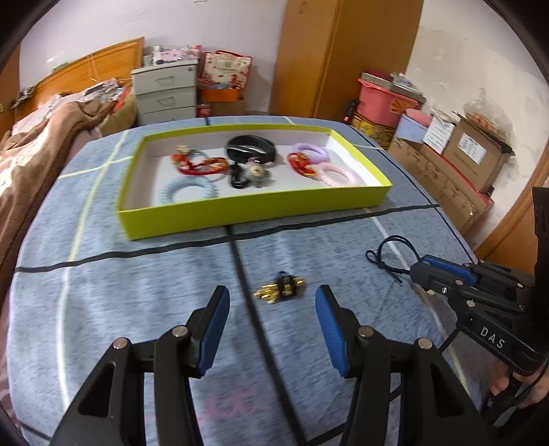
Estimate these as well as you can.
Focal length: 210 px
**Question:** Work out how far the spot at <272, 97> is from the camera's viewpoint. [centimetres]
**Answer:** 147.8 centimetres

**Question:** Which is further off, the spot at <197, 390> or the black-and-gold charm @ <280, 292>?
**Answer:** The black-and-gold charm @ <280, 292>

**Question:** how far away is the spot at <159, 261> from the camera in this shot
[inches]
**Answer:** 5.7 inches

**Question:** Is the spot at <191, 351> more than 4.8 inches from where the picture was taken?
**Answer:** No

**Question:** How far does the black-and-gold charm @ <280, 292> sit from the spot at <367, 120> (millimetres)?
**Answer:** 1112 millimetres

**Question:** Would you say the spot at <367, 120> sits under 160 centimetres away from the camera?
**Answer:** Yes

